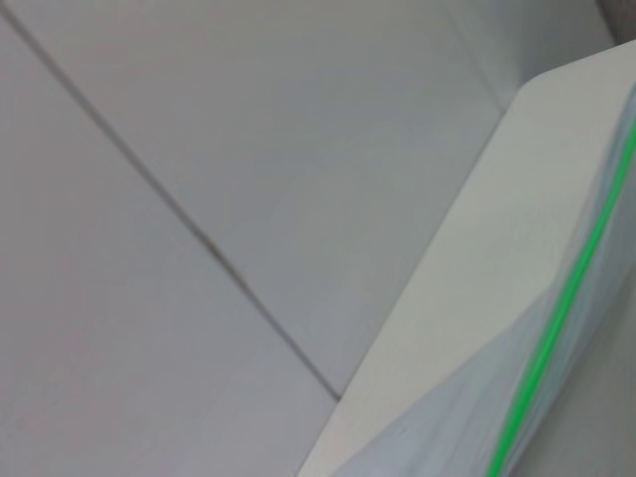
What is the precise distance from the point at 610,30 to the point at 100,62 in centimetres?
84.8

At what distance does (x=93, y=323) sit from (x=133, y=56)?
0.525ft

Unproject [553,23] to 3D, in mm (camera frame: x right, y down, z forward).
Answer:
(310, -280, 786)

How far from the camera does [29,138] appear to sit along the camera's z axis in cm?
31.8

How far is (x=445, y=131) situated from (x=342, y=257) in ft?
0.65

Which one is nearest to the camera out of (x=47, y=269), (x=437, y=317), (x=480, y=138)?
(x=47, y=269)

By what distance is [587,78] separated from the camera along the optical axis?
619 millimetres

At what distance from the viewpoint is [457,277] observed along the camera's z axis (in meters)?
0.48

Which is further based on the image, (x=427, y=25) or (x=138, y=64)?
(x=427, y=25)

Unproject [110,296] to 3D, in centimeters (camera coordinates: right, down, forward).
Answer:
(-11.2, 3.1, 34.1)

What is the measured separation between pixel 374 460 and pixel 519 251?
7.43 inches

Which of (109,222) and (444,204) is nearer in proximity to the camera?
(109,222)

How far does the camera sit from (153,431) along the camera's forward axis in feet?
1.16

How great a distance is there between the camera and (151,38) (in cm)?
37.6

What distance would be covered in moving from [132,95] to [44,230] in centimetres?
9.8

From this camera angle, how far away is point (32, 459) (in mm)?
304

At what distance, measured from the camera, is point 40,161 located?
12.63 inches

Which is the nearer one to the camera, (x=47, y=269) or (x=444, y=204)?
(x=47, y=269)

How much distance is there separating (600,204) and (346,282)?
202 mm

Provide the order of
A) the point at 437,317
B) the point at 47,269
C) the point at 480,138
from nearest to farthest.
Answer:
the point at 47,269, the point at 437,317, the point at 480,138

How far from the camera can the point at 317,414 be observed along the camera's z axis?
442 millimetres

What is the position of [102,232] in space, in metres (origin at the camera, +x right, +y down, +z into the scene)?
(-0.117, -0.005, 0.342)

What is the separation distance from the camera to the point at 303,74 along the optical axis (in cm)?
46.6
